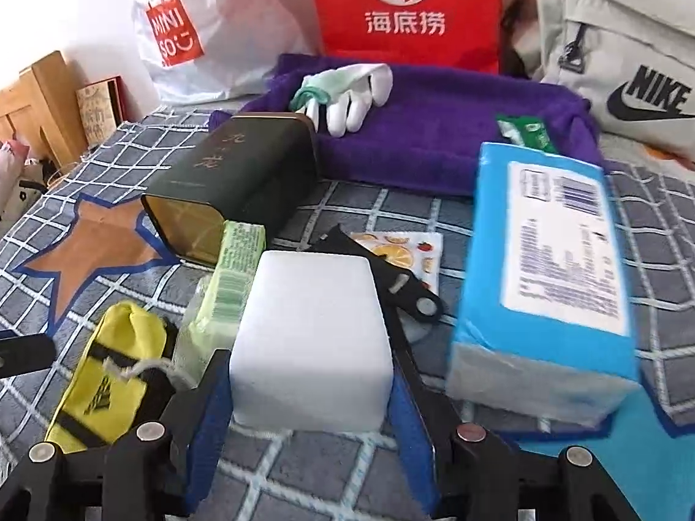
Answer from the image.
length estimate for the dark box ... 141 millimeters
closest to lens, the dark box or the purple towel @ (417, 127) ... The dark box
the white rectangular foam block @ (311, 353) breadth ... 48 millimeters
